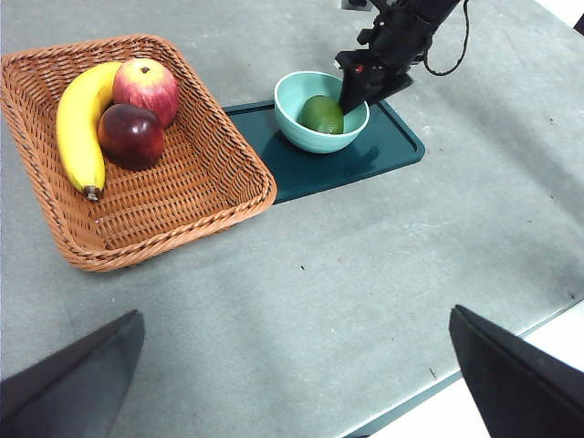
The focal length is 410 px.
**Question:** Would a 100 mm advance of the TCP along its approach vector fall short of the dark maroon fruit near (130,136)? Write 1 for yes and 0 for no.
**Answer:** 1

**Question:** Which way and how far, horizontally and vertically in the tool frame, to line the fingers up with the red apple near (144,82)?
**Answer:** Shift 0.160 m to the left and 0.053 m up.

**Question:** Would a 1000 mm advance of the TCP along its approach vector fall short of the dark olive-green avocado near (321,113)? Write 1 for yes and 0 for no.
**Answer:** 0

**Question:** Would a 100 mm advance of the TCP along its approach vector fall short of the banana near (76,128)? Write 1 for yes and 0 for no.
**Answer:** 1

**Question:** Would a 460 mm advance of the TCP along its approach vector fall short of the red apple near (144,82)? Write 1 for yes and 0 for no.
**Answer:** 0

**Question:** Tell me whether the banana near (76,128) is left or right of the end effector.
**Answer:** Left, as far as I can tell.

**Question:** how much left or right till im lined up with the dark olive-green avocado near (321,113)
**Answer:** Something like 0.027 m to the right.

